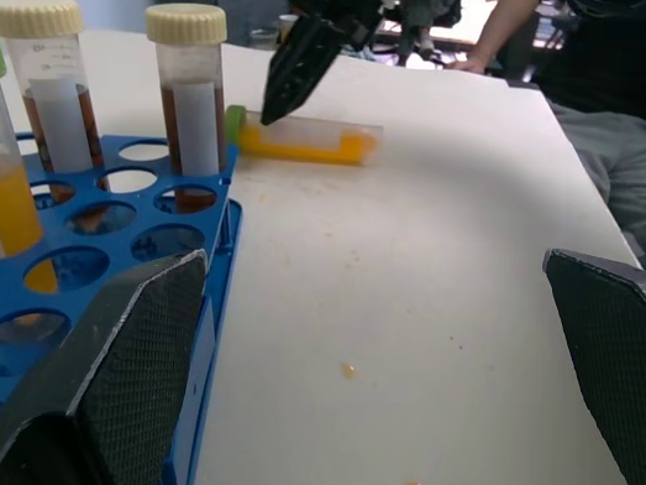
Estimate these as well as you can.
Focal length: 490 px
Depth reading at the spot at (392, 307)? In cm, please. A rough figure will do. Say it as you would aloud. Twenty-four centimetres.
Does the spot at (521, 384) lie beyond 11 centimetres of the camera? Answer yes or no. Yes.
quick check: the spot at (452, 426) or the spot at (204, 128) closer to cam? The spot at (452, 426).
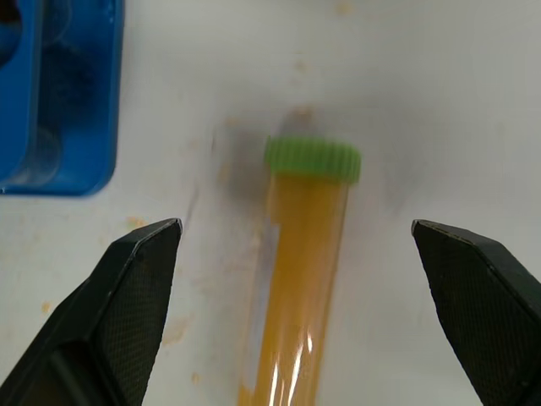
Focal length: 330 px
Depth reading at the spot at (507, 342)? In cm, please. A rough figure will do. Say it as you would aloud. Six centimetres.
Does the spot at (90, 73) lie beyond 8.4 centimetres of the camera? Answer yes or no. Yes.
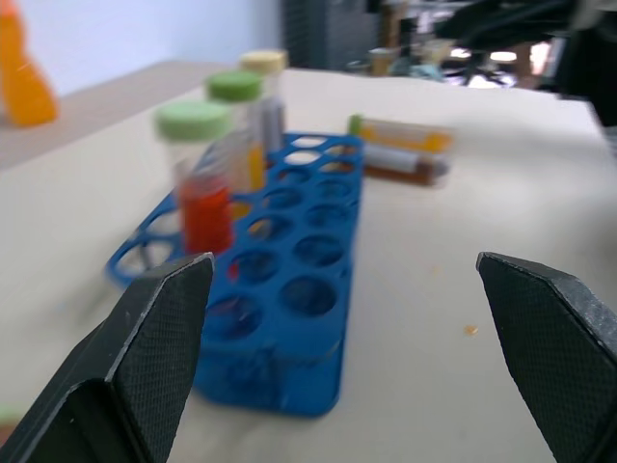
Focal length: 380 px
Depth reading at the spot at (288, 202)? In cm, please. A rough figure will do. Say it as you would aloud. Twenty-seven centimetres.
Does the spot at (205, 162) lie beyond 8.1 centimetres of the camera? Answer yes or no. Yes.
